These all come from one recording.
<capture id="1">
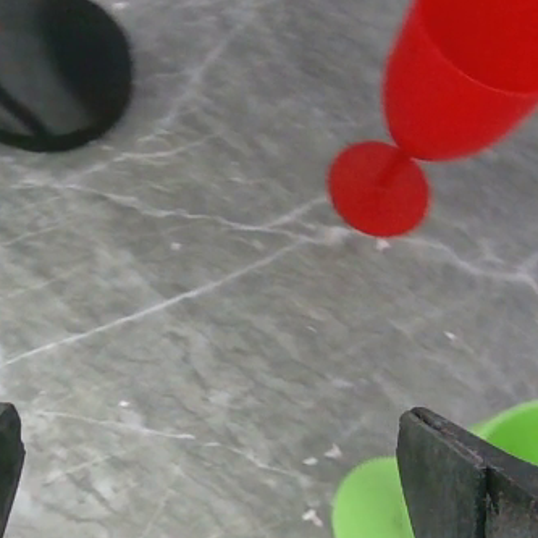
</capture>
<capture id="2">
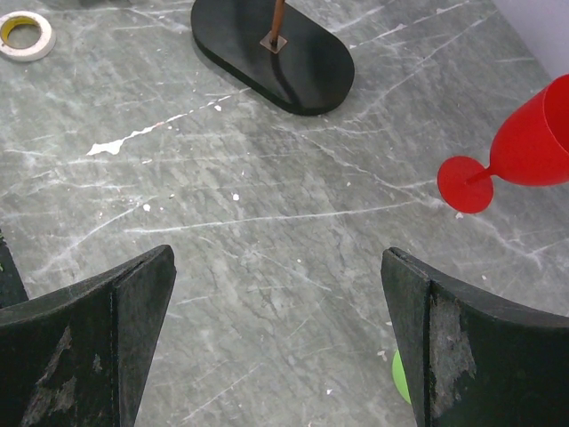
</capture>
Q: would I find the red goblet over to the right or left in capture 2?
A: right
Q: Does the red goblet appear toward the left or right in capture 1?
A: right
